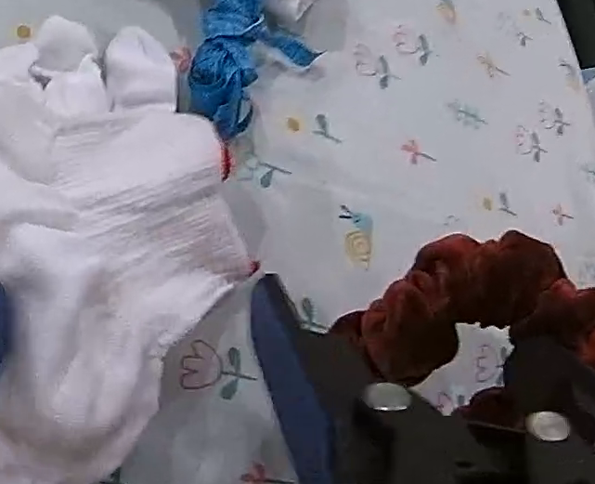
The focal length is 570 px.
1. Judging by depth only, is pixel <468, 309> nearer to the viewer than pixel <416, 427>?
No
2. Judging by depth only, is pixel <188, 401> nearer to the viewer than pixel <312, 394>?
No
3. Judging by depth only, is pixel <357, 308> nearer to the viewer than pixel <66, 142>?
No
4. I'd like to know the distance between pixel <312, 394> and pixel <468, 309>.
2.9 inches
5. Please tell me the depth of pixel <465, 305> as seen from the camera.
5.9 inches
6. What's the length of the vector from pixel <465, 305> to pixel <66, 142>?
4.4 inches
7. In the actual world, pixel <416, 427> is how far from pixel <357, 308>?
4.5 inches
